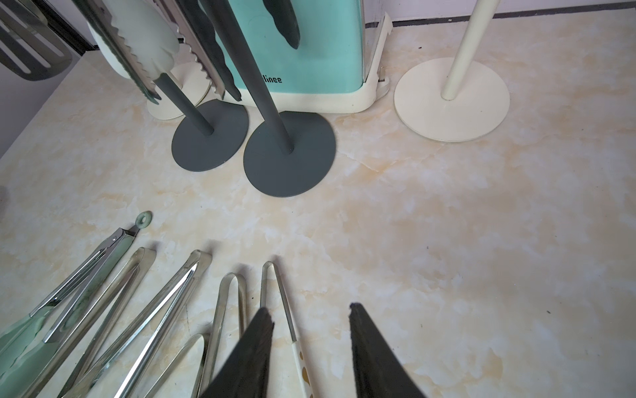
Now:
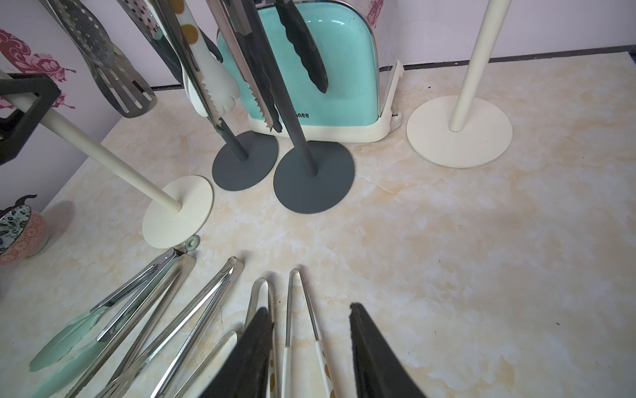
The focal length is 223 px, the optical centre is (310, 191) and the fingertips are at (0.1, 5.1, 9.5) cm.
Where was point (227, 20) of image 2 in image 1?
out of view
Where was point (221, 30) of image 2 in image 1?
out of view
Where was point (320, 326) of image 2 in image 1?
[297, 323]
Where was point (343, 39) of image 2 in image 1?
out of view
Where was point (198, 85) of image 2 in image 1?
[106, 28]
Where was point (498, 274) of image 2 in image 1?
[489, 260]
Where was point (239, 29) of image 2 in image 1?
out of view
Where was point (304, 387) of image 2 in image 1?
[280, 389]
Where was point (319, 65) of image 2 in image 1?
[287, 9]
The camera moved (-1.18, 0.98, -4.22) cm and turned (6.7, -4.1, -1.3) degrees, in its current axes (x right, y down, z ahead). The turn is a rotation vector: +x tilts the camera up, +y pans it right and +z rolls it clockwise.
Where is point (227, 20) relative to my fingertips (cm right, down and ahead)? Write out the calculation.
In image 1: out of view, so can't triangulate
Estimated depth ≈ 15.8 cm
Right of the camera ≈ -5.9 cm
Down from the camera ≈ -11.3 cm
From the fingertips = (right, down, depth) - fingertips = (-5.9, -11.3, 15.8) - (0.1, 5.1, 9.5) = (-6.0, -16.4, 6.3) cm
Between the fingers? no
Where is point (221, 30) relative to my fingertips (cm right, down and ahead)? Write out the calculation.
In image 1: out of view, so can't triangulate
Estimated depth ≈ 15.9 cm
Right of the camera ≈ -6.3 cm
Down from the camera ≈ -10.7 cm
From the fingertips = (right, down, depth) - fingertips = (-6.3, -10.7, 15.9) - (0.1, 5.1, 9.5) = (-6.4, -15.8, 6.4) cm
Between the fingers? no
